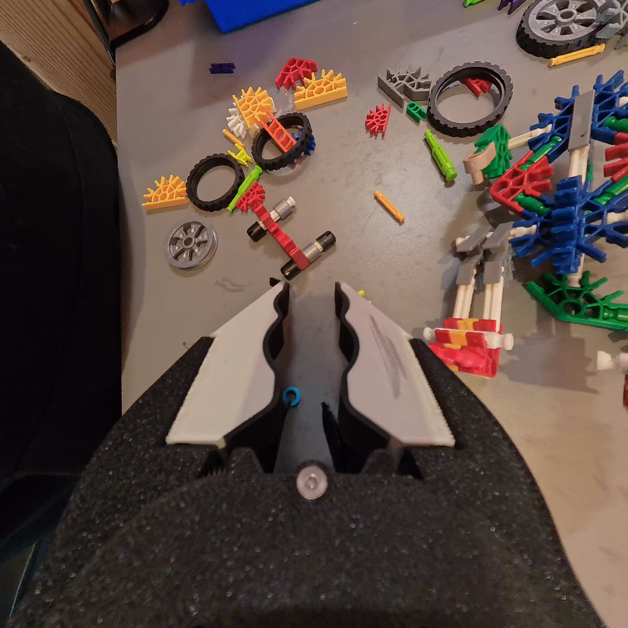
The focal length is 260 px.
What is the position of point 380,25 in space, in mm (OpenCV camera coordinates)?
(50, -214, 196)

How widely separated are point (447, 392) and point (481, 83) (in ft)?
0.64

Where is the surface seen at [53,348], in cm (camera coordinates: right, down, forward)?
(-14.2, 1.9, 14.3)

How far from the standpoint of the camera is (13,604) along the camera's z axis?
1.588 feet

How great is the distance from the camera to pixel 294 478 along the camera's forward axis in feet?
0.17

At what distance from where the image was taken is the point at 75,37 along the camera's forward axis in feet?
1.55

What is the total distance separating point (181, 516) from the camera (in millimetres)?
47

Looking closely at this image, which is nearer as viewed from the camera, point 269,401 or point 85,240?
point 269,401

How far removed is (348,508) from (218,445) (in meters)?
0.03

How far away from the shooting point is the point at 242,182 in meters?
0.19

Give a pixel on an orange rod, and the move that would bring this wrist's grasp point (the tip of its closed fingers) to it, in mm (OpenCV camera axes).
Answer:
(390,209), offset (45, -48, 5)

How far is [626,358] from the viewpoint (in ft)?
0.26

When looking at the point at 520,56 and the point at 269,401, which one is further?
the point at 520,56

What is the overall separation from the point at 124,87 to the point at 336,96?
0.21 meters

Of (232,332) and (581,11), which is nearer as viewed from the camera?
(232,332)

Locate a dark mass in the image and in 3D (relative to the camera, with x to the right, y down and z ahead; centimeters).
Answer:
(51, 271), at (-14.7, -2.4, 14.8)

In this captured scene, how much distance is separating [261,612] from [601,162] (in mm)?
224

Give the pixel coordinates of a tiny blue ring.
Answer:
[291, 395]

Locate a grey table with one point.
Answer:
[340, 170]

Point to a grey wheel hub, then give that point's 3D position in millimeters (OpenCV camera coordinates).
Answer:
(190, 243), at (-88, -51, 188)

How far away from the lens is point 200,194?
0.652ft

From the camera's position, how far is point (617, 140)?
0.347 feet
